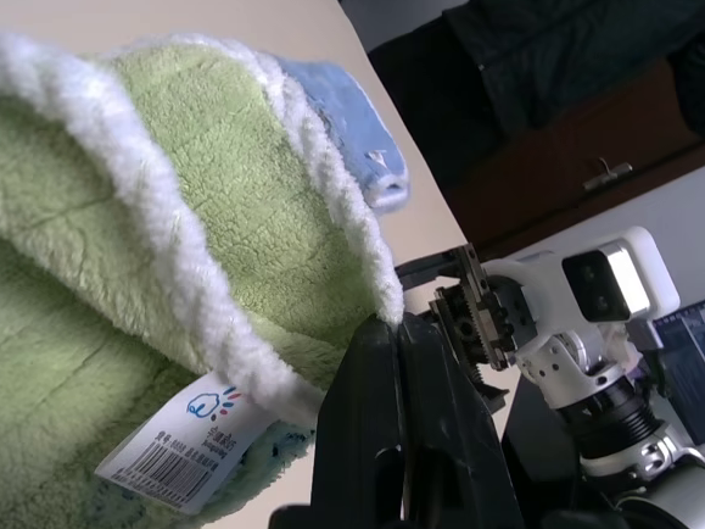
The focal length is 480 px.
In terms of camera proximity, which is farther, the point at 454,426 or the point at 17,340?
the point at 17,340

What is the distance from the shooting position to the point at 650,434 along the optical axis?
333 mm

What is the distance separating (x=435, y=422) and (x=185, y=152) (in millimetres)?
103

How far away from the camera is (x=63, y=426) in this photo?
0.112 metres

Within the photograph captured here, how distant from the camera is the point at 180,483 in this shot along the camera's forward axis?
0.115m

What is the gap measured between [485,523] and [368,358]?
1.52 inches

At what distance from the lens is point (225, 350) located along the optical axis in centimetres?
10.9

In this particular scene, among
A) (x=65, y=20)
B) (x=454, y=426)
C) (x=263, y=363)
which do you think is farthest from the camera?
(x=65, y=20)

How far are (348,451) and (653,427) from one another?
0.347 meters

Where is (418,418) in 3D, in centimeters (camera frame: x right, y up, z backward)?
(1.1, -2.6, -8.2)

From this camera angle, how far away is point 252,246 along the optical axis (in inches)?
4.96

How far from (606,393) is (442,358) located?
0.294 meters

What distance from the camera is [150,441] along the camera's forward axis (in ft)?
0.356

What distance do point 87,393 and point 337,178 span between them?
83 mm

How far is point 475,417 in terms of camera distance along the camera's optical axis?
83 millimetres

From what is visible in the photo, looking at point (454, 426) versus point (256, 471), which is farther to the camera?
point (256, 471)

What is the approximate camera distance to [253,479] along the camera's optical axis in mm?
126

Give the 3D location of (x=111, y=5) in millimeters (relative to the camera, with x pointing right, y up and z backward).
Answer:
(-161, 173, -318)

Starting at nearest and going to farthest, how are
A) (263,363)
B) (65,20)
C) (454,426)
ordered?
(454,426)
(263,363)
(65,20)

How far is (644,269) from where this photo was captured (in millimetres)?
244

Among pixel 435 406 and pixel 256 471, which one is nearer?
pixel 435 406

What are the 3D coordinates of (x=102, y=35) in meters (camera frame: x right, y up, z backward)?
(-0.157, 0.143, -0.298)

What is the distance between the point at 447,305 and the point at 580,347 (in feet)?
0.322
